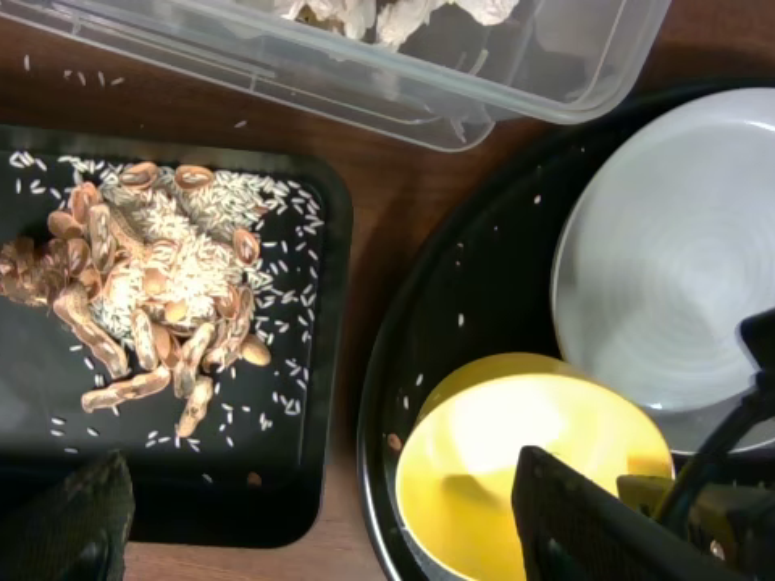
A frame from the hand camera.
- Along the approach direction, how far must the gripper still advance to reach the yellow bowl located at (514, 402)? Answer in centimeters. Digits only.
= 15.1
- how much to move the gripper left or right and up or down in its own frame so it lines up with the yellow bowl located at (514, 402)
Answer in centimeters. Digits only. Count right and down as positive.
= (9.9, 10.1)
